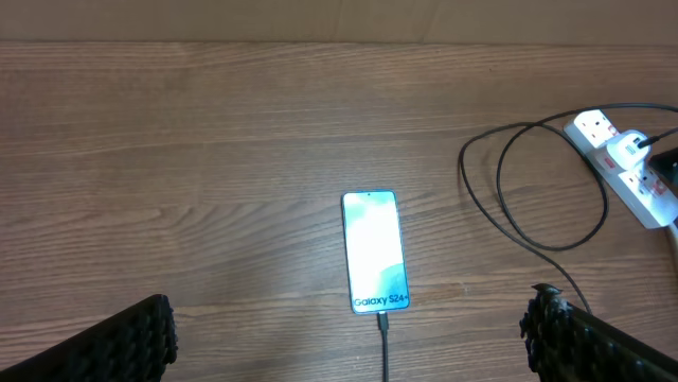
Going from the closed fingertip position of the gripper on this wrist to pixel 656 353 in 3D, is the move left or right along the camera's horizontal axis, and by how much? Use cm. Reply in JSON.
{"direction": "right", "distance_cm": 6.0}

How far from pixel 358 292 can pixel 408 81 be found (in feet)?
1.091

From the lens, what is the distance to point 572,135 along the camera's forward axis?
1.807 ft

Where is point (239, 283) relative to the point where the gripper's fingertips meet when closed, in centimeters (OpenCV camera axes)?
(-12.3, 8.0, 33.1)

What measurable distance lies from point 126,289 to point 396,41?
1.723 feet

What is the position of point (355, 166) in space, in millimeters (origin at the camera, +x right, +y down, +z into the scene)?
(22, -36, 493)

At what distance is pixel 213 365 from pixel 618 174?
2.062 ft

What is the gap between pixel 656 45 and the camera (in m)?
0.650

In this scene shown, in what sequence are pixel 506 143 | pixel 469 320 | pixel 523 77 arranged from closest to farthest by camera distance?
pixel 469 320 < pixel 506 143 < pixel 523 77

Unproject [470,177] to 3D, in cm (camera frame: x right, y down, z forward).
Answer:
(19.6, -2.1, 51.4)

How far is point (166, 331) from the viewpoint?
0.295ft

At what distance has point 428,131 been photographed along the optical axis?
52.6cm

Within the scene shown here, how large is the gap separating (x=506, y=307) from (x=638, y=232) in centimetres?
26.2

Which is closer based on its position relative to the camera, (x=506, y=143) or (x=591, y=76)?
(x=506, y=143)

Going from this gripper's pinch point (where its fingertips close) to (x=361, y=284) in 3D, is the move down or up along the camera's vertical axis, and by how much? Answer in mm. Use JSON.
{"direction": "down", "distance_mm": 85}

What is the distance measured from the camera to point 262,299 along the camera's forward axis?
1.395ft

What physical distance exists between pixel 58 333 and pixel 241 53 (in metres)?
0.425

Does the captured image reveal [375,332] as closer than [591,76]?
Yes

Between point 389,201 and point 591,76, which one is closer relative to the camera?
point 389,201

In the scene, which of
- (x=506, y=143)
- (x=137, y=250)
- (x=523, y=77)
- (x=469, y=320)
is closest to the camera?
(x=137, y=250)

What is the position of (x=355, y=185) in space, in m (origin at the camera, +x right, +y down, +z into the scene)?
(0.022, -0.009, 0.485)

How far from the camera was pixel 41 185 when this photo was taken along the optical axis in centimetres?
42.5

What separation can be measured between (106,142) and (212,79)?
0.165m

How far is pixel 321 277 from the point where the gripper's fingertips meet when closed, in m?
0.357

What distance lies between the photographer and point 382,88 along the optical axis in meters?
0.535

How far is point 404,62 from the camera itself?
1.823ft

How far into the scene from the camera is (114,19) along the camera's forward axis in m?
0.462
